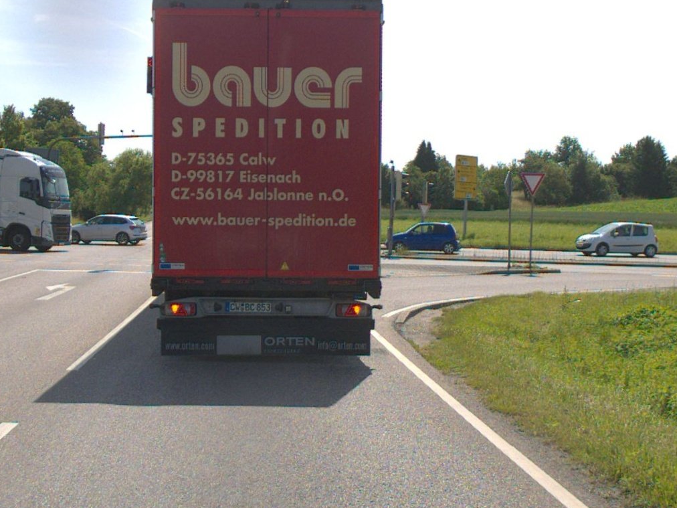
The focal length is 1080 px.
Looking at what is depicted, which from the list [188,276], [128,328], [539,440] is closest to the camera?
[539,440]

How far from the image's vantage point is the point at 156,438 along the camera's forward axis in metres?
7.74

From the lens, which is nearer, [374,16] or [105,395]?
[105,395]

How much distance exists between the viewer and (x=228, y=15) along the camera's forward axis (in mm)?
11736

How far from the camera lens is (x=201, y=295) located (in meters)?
12.3

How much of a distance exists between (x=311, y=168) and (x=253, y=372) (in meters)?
2.26

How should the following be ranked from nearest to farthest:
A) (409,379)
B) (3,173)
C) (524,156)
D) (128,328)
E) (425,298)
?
(409,379) < (128,328) < (425,298) < (524,156) < (3,173)

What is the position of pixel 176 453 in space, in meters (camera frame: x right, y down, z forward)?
(-1.10, 1.28, 7.28)

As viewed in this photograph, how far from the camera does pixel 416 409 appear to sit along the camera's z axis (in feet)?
30.2

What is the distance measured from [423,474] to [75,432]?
103 inches

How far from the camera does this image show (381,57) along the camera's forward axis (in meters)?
11.9

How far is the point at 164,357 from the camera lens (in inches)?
475

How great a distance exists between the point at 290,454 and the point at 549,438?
79.8 inches

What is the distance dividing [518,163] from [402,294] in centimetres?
1357

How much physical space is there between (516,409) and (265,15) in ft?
16.6

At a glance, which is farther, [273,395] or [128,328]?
[128,328]

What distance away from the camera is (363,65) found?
1188 centimetres

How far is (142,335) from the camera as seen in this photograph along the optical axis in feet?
47.9

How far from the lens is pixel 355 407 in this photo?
9.26 m

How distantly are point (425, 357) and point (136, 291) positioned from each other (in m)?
11.7

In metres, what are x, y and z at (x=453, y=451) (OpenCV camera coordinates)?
(0.79, 1.30, 7.56)

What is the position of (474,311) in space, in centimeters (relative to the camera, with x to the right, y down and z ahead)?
(246, 100, 1984)

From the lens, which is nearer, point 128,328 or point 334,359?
point 334,359
